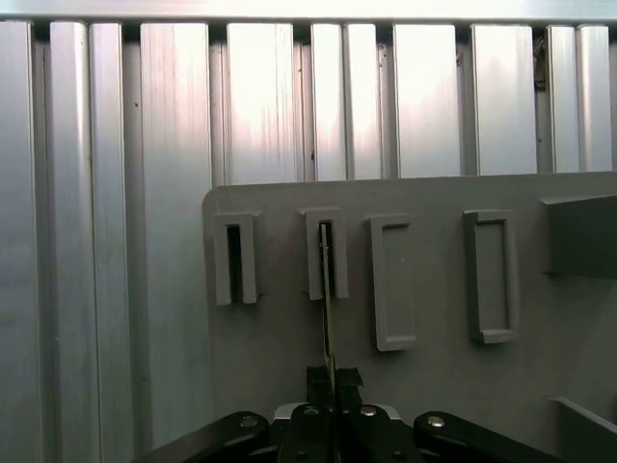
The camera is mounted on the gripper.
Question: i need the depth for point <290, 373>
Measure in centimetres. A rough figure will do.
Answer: About 17 centimetres from the camera.

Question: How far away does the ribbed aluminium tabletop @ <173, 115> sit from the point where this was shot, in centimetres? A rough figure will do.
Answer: I'd say 18 centimetres.

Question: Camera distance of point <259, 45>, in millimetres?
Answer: 180 millimetres or so.

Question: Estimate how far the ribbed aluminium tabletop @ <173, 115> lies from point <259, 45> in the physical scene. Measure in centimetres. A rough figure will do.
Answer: Somewhere around 5 centimetres.

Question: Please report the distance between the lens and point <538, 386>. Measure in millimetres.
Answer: Estimated at 179 millimetres.

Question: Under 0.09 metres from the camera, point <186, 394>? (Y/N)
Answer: N.

